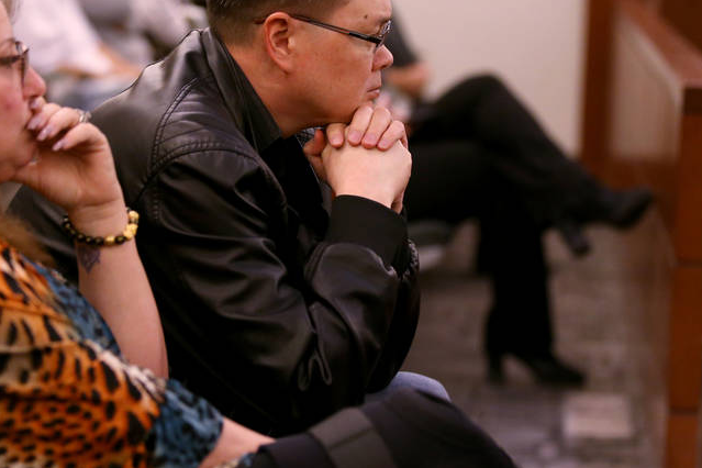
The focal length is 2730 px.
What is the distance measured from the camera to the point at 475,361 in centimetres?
775

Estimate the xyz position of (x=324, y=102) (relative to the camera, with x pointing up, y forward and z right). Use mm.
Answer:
(171, 3564, -34)

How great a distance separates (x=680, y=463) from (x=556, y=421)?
1029 millimetres

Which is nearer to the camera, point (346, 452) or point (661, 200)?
point (346, 452)

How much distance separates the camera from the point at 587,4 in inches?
489

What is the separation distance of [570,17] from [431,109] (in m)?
4.66

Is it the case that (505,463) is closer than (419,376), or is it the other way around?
(505,463)

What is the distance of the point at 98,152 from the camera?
305cm

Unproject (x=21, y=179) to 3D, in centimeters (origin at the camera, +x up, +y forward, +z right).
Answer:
(6, 300, -36)

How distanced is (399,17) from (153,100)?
28.5 feet

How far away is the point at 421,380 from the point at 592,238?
295 inches

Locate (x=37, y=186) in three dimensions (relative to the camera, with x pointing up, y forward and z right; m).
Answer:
(0.05, 3.03, -0.35)

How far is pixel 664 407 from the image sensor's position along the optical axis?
5.99 meters

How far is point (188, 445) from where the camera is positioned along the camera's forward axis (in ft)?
8.87

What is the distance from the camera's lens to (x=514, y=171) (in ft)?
25.0

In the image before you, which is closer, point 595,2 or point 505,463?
point 505,463

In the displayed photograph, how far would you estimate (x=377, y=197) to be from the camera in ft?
11.2

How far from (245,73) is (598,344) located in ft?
15.5

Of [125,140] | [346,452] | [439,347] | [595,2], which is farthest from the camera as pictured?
[595,2]

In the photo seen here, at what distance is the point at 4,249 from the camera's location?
103 inches

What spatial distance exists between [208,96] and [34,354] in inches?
37.7

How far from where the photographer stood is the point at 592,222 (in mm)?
7666

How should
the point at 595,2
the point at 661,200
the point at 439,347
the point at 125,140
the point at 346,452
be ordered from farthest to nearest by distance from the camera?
the point at 595,2
the point at 439,347
the point at 661,200
the point at 125,140
the point at 346,452
